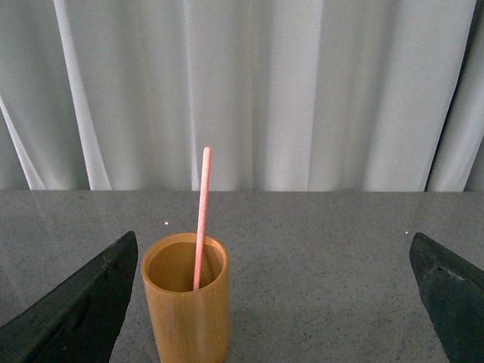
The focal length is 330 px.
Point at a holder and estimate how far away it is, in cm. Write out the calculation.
Pixel: (185, 296)
Endpoints: (147, 298), (229, 297)
Size in pixels = √((229 − 147)² + (298 − 297)²) = 82 px
Actual size ≈ 7.4 cm
Depth = focal length × actual size / size in pixels = 330 × 7.4 / 82 = 29.8 cm
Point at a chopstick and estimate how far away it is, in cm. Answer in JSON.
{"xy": [201, 213], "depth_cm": 32.2}
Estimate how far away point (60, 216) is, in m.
0.58
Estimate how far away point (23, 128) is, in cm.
57.1
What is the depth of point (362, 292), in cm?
43.1
